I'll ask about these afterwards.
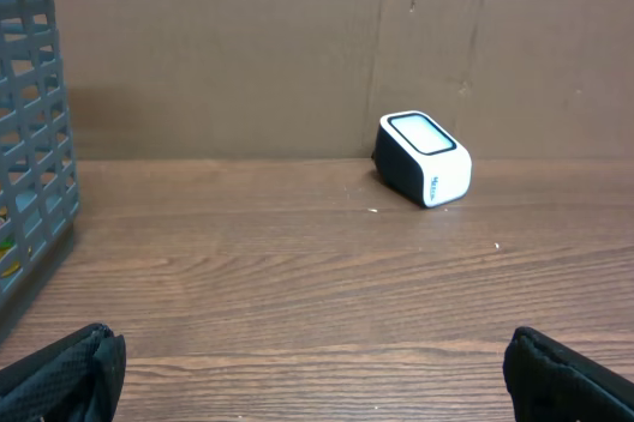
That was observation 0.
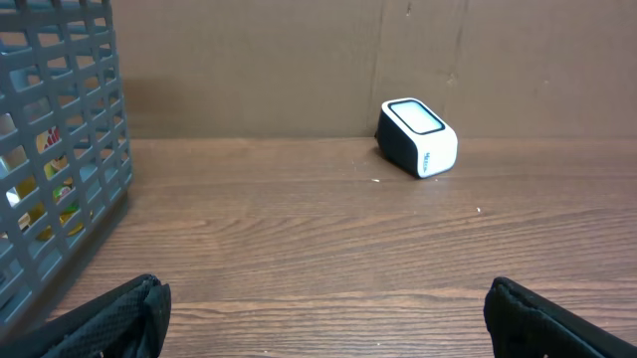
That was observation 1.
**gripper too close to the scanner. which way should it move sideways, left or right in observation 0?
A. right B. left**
B

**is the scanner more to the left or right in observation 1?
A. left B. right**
B

